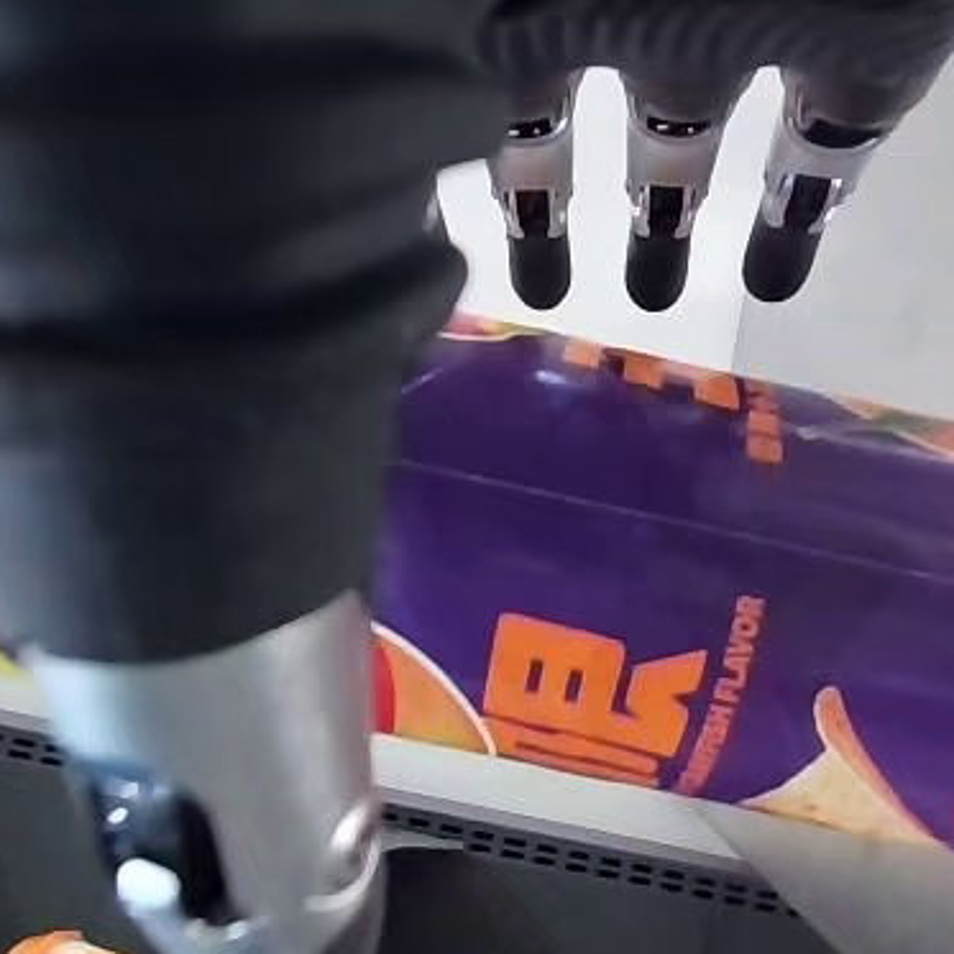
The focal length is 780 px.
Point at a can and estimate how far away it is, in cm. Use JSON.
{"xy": [899, 627], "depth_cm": 10.0}
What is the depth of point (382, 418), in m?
0.061
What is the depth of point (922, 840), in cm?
10.4
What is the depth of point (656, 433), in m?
0.100
